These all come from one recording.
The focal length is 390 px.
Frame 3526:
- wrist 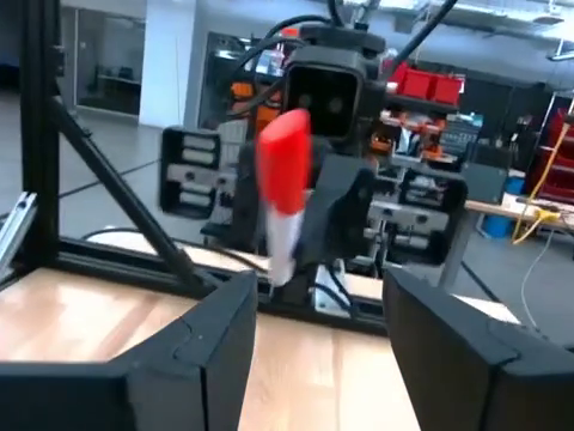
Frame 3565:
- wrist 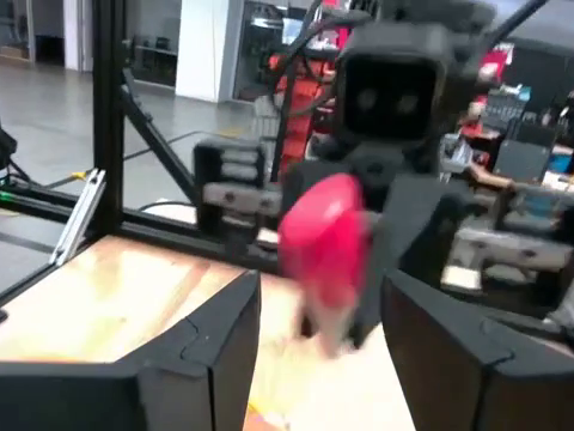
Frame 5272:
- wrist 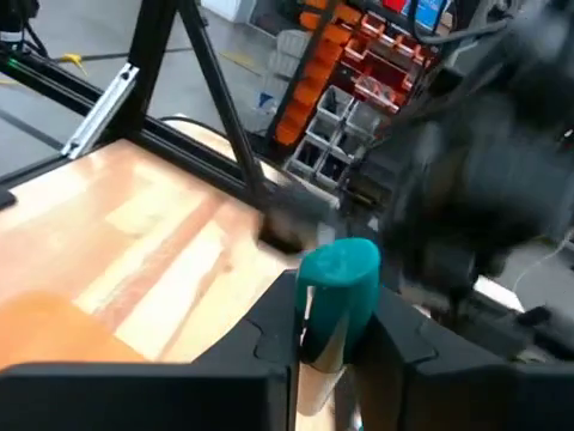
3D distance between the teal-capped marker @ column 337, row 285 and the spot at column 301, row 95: 2.45 m
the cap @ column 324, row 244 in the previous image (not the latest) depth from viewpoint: 0.09 m
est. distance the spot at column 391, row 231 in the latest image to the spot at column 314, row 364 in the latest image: 0.11 m
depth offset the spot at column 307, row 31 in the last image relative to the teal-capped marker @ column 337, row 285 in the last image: 2.24 m
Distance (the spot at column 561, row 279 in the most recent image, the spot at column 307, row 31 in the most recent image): 3.06 m
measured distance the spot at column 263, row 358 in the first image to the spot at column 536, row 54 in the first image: 4.97 m
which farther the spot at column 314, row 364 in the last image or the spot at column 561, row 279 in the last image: the spot at column 561, row 279 in the last image
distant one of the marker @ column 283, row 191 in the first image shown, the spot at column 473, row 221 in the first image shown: the spot at column 473, row 221 in the first image shown
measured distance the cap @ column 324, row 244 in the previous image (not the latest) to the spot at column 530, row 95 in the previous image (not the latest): 4.50 m
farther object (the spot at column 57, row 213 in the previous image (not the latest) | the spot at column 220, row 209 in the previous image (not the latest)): the spot at column 57, row 213 in the previous image (not the latest)
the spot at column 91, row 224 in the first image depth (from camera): 2.61 m
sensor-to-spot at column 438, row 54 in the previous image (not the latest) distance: 0.16 m
